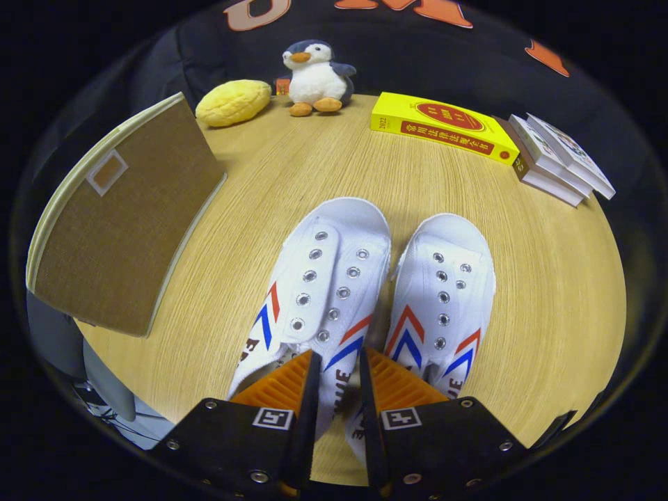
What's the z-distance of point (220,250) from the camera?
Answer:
23.1 centimeters
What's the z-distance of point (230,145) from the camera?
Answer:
35.0 centimeters
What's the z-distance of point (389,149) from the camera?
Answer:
29.9 centimeters
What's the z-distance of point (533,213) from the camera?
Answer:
22.7 centimeters
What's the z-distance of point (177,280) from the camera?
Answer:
21.4 centimeters
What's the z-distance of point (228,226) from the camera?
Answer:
24.7 centimeters
